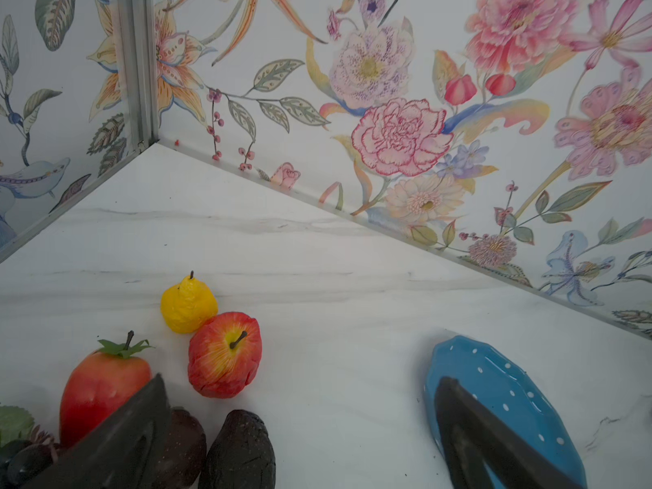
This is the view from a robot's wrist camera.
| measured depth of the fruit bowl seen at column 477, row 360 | 15.0 inches. |
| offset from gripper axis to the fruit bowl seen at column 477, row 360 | Right: 9.6 inches, down: 8.9 inches. |
